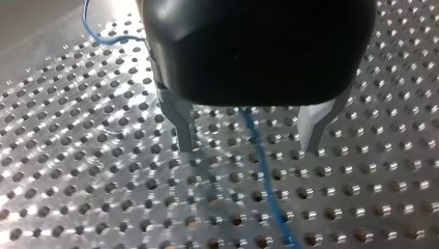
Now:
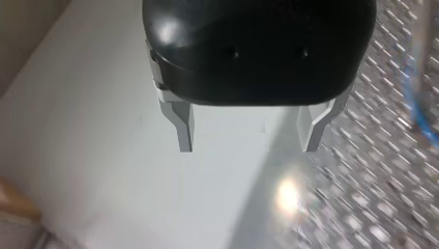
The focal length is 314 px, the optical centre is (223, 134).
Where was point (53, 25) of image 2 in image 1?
out of view
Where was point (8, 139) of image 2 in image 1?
out of view
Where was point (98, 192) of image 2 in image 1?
out of view
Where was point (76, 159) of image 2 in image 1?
out of view
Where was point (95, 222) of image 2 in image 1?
out of view
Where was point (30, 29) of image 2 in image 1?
out of view
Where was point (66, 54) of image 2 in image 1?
out of view
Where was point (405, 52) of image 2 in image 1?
out of view
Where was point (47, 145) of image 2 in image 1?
out of view
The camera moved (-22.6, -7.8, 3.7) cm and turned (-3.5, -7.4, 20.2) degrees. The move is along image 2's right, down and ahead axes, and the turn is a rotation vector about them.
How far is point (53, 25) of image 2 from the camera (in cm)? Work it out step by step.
Match in image 1: out of view, so can't triangulate
Estimated depth: about 206.4 cm
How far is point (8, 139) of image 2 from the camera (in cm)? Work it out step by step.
Match in image 1: out of view, so can't triangulate
Estimated depth: about 169.4 cm
